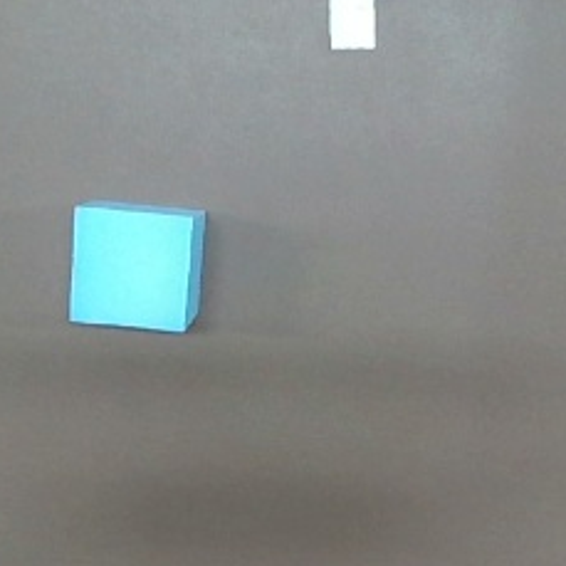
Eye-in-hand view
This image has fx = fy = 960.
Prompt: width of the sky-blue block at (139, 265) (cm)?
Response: Something like 6.4 centimeters.

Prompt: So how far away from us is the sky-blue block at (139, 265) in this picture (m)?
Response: Its depth is about 0.482 meters.

